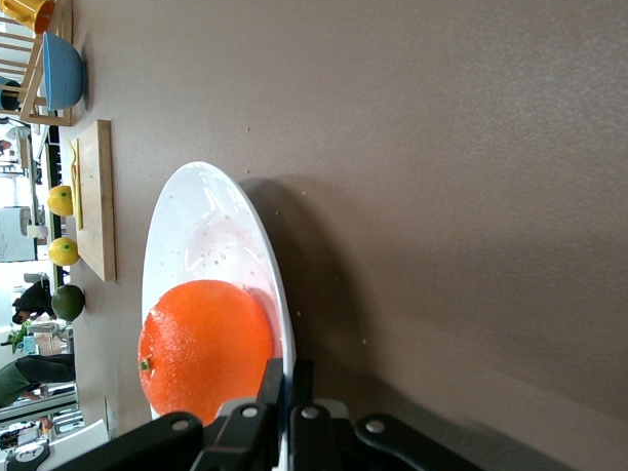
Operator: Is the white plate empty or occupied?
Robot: occupied
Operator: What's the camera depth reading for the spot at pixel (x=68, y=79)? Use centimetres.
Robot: approximately 70.5 centimeters
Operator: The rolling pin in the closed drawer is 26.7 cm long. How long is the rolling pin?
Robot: 26.7 cm
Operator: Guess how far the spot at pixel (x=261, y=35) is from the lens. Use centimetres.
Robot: approximately 22.4 centimeters
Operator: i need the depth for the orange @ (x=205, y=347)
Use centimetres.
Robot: approximately 16.6 centimeters
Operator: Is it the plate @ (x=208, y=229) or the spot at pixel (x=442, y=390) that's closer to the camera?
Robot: the spot at pixel (x=442, y=390)
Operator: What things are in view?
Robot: orange, white plate, blue bowl, yellow mug, wooden rack, cutting board, yellow fruits, dark green fruit
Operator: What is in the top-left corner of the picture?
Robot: a yellow mug
